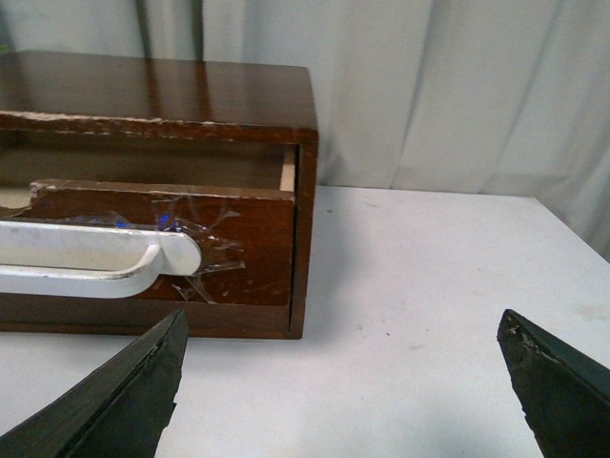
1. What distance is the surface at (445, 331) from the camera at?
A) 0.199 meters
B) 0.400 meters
B
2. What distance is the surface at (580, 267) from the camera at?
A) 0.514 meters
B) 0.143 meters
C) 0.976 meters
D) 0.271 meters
A
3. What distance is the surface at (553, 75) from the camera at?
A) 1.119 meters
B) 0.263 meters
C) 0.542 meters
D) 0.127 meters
C
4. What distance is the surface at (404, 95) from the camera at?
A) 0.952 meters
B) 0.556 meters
B
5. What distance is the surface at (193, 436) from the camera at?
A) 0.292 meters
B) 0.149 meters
A
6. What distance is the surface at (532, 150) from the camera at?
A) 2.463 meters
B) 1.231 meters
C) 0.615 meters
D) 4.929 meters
C
